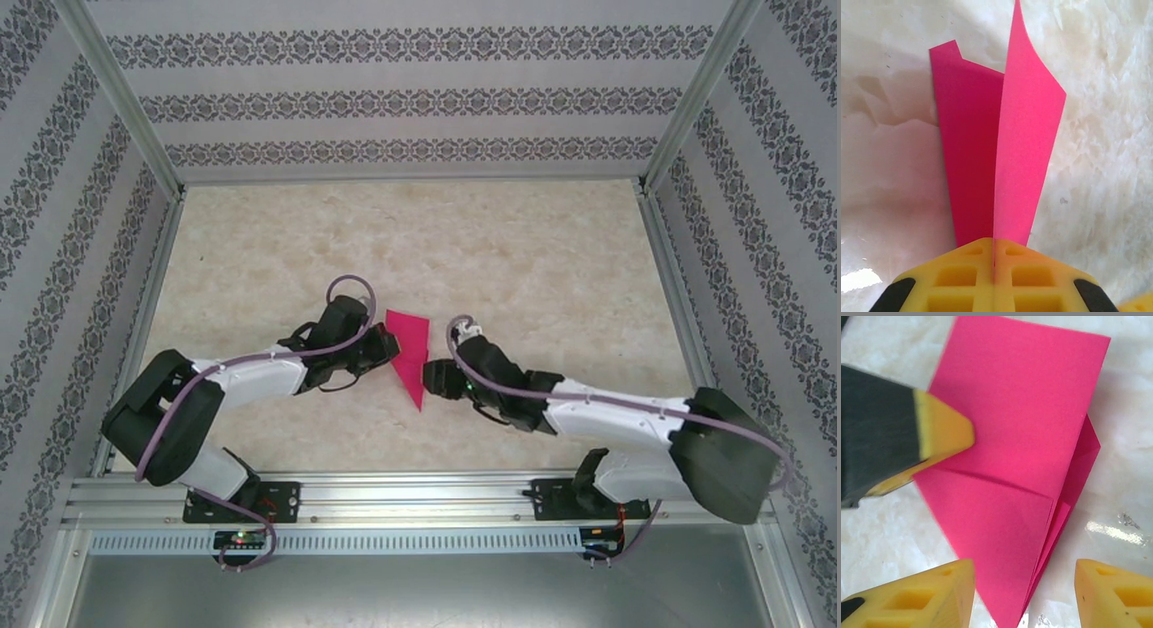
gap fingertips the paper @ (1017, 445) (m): 0.069
